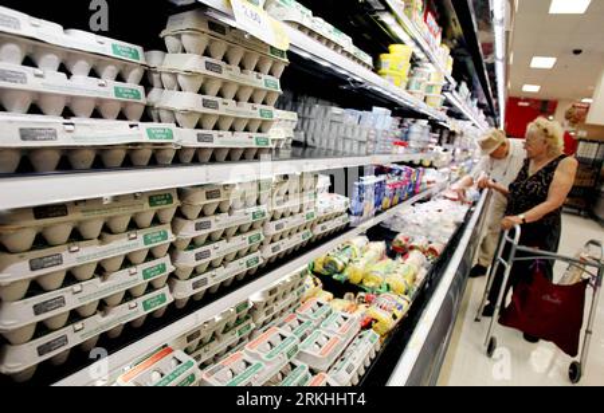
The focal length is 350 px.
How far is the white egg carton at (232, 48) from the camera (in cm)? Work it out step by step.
Opposite edges: (161, 31), (288, 61)
Real span ~ 30.3 cm
Span in the image = sqrt((288 - 161)**2 + (61 - 31)**2) = 130 px
Distance = focal length * real span / span in the image = 350 * 30.3 / 130 = 81.6 cm
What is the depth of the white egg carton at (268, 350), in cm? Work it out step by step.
Opposite edges: (257, 335), (290, 361)
Real span ~ 13.2 cm
Span in the image = sqrt((290 - 257)**2 + (361 - 335)**2) = 42 px
Distance = focal length * real span / span in the image = 350 * 13.2 / 42 = 110.0 cm
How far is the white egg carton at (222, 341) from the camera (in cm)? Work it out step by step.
Opposite edges: (196, 361), (254, 325)
Real span ~ 22.6 cm
Span in the image = sqrt((254 - 196)**2 + (361 - 325)**2) = 68 px
Distance = focal length * real span / span in the image = 350 * 22.6 / 68 = 116.3 cm
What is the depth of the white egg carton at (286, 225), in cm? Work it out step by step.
Opposite edges: (264, 233), (315, 218)
Real span ~ 18.9 cm
Span in the image = sqrt((315 - 264)**2 + (233 - 218)**2) = 53 px
Distance = focal length * real span / span in the image = 350 * 18.9 / 53 = 124.8 cm
